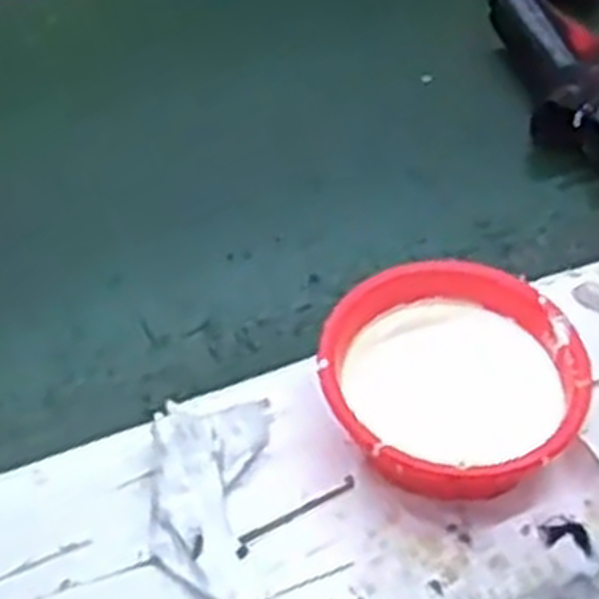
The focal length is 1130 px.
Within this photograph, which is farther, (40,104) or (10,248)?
(40,104)

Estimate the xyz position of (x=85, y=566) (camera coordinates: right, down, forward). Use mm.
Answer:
(-144, 178, 795)

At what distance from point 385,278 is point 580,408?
172 millimetres

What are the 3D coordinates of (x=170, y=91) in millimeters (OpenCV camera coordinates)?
(-149, -238, 1280)

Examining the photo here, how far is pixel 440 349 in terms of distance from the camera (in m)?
0.900

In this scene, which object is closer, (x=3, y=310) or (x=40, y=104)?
(x=3, y=310)

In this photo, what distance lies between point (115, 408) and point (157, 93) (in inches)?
18.58

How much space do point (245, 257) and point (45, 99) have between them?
1.051ft

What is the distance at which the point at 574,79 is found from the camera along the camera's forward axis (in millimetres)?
1170

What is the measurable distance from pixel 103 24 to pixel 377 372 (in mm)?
636

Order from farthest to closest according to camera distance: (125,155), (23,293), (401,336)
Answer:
1. (125,155)
2. (23,293)
3. (401,336)

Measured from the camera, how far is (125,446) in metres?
0.840

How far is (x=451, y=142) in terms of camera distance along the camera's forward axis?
117.6cm

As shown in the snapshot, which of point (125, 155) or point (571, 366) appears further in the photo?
point (125, 155)

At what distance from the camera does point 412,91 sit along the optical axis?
1244 mm

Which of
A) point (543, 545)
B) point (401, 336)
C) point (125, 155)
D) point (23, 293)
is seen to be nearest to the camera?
point (543, 545)

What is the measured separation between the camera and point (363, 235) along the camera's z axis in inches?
42.17

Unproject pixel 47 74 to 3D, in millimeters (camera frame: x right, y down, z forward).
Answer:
(-278, -248, 1233)

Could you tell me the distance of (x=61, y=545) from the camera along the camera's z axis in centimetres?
80.4

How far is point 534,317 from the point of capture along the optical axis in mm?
866

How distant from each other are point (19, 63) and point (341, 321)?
0.584 m

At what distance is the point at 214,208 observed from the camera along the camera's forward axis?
43.46 inches

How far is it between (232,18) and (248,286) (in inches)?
18.75
